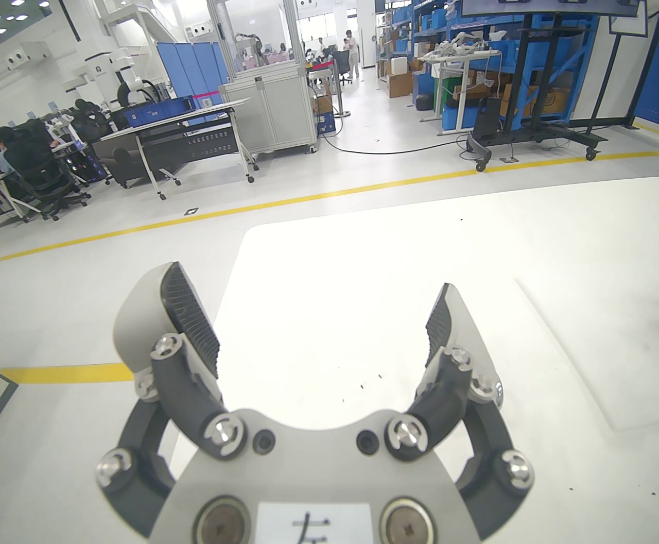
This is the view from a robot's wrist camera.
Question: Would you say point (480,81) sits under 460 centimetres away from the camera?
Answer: yes

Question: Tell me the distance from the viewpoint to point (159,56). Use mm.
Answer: 4636 millimetres

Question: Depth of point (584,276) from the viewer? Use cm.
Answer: 31.3 centimetres

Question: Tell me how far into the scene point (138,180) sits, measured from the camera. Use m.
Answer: 3.314 metres

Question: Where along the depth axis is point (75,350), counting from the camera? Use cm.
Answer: 130.0 centimetres

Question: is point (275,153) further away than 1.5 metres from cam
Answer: yes

